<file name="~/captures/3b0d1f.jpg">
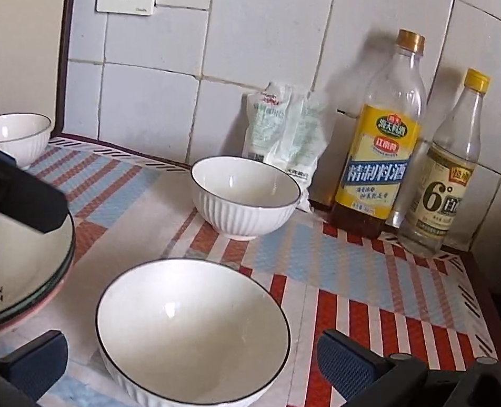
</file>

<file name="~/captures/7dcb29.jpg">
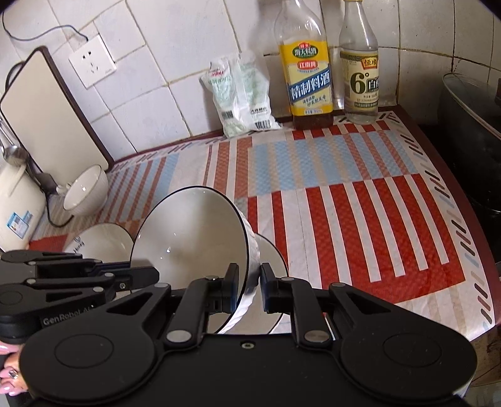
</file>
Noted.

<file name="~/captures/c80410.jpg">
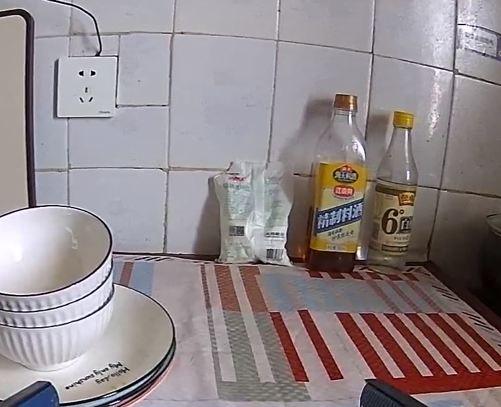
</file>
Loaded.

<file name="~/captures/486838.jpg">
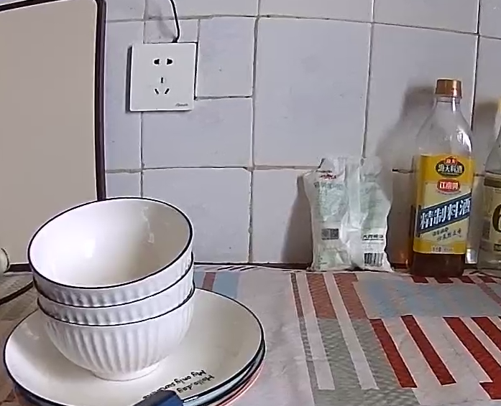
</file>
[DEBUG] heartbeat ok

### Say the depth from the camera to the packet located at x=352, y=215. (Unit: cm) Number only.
70.1

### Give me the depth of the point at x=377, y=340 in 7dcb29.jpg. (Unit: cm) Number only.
5.0

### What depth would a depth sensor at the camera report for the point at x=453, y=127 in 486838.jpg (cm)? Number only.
66.5

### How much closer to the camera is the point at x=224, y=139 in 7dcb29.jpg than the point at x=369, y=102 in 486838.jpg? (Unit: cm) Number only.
27.2

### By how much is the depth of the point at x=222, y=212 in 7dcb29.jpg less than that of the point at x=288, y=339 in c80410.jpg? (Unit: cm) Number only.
34.9

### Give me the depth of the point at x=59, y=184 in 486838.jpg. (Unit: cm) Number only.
68.7

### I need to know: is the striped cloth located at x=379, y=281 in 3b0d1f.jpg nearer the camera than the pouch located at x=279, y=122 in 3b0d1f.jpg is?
yes

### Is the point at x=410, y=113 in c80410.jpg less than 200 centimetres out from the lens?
yes

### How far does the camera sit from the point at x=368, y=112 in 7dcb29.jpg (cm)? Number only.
33.7

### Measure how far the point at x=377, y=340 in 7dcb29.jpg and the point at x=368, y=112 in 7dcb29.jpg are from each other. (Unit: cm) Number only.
40.0

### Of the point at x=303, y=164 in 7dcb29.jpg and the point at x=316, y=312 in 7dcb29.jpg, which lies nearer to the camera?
point at x=316, y=312 in 7dcb29.jpg

